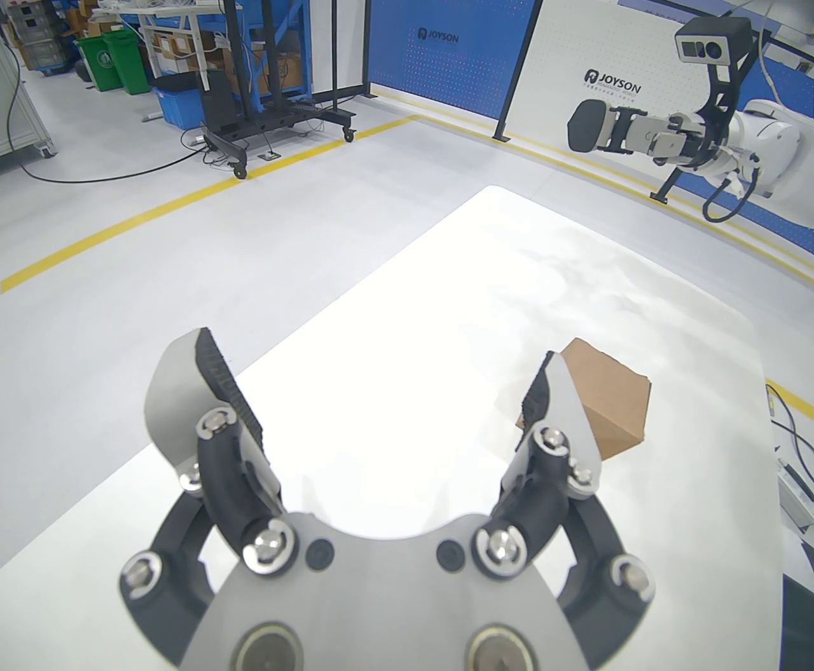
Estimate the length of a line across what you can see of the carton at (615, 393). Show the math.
True size ≈ 9.5 cm
Edges: (598, 350), (636, 445)
Size in the image = √((636 - 598)² + (445 - 350)²) = 102 px
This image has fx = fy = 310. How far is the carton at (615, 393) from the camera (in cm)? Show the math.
Distance = focal length · true size / size in the image = 310 · 9.5 / 102 = 28.9 cm
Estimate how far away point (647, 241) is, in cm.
190.6
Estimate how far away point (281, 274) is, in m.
1.32
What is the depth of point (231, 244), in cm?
139.7
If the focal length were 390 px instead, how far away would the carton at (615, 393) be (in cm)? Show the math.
Distance = focal length · true size / size in the image = 390 · 9.5 / 102 = 36.3 cm
